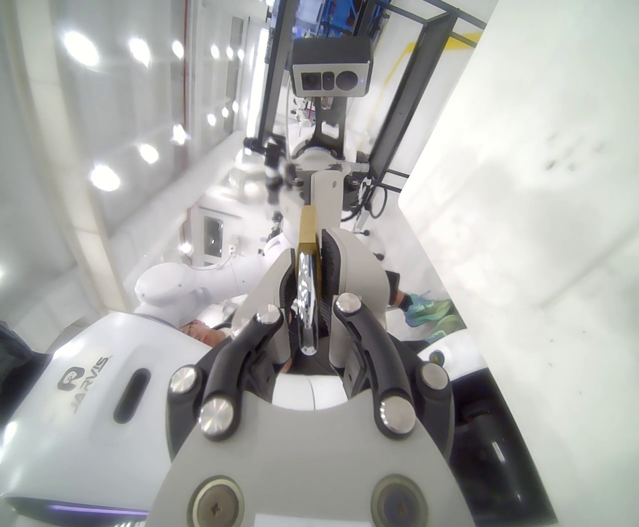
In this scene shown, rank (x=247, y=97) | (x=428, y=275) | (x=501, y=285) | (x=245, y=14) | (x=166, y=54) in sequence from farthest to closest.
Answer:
(x=247, y=97) → (x=245, y=14) → (x=166, y=54) → (x=428, y=275) → (x=501, y=285)

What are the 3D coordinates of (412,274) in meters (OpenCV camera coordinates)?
(0.781, 0.156, 1.878)

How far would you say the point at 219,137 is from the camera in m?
5.213

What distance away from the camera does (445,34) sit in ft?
3.096

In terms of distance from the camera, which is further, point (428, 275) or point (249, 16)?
point (249, 16)

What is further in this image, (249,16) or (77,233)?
(249,16)

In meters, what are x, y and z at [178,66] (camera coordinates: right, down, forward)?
(-2.187, -3.084, 3.758)

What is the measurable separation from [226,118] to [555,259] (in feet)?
20.369

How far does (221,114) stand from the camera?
5.101 metres

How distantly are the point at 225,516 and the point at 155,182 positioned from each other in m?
4.955

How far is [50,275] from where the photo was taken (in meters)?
2.858

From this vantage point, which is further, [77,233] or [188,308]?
[77,233]

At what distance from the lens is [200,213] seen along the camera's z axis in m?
5.172

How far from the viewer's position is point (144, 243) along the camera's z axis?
12.928ft

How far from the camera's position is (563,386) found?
0.188m

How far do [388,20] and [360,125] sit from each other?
4.861 ft

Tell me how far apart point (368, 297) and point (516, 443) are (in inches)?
28.38

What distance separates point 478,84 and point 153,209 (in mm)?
4739

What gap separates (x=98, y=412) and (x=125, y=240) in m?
4.226

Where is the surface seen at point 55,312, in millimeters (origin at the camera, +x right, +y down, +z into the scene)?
(-3410, 764, 2986)

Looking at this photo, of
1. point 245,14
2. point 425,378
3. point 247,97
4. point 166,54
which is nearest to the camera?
point 425,378

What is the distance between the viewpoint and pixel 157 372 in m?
0.335

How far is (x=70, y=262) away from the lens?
10.090ft
